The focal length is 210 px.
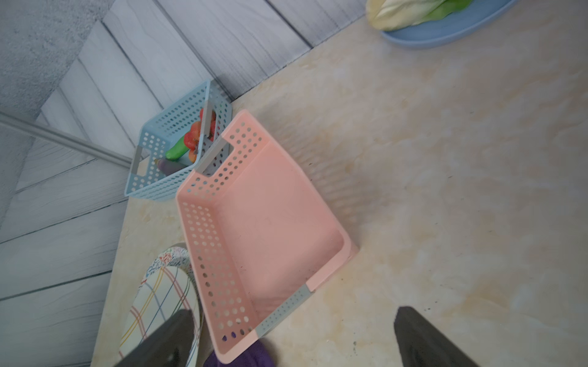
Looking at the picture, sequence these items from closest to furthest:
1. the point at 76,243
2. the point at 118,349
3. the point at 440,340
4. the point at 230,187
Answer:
1. the point at 440,340
2. the point at 230,187
3. the point at 118,349
4. the point at 76,243

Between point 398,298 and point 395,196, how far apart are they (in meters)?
0.113

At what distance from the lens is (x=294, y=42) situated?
428mm

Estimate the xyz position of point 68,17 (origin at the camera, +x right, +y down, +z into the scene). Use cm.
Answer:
(-41.2, -30.5, 38.2)

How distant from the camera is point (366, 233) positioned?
10.65 inches

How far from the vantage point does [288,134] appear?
390mm

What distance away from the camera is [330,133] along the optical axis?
1.125 ft

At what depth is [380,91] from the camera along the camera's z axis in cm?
31.7

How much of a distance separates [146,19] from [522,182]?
625mm

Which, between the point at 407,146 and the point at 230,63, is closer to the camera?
the point at 407,146

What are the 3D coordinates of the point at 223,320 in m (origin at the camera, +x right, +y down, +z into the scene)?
(-0.095, 0.164, 0.286)

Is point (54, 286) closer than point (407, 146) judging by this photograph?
No

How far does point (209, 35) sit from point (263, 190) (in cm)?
32.3

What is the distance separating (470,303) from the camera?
0.669 feet

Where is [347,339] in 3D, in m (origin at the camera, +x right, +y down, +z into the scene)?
(0.069, 0.165, 0.250)

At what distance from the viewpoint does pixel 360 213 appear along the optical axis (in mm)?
282

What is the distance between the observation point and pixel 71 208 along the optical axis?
0.597m

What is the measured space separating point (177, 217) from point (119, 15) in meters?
0.389

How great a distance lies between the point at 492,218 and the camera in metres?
0.213

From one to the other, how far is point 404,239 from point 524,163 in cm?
13.6

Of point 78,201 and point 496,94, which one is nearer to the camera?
point 496,94

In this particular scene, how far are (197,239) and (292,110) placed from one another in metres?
0.282

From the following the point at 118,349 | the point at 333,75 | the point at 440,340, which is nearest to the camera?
the point at 440,340
